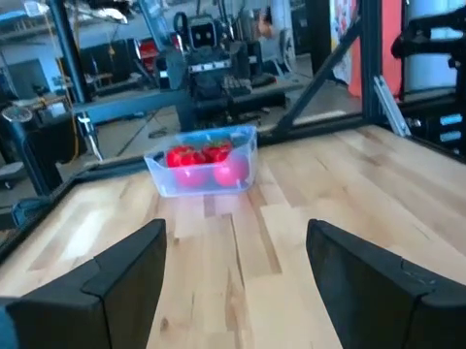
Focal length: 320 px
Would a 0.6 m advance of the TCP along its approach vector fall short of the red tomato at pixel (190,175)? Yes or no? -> No
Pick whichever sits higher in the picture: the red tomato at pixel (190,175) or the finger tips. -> The red tomato at pixel (190,175)
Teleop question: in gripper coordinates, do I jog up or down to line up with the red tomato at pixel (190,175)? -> Down
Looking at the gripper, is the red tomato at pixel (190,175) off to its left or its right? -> Left
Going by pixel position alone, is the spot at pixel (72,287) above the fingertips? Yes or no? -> No
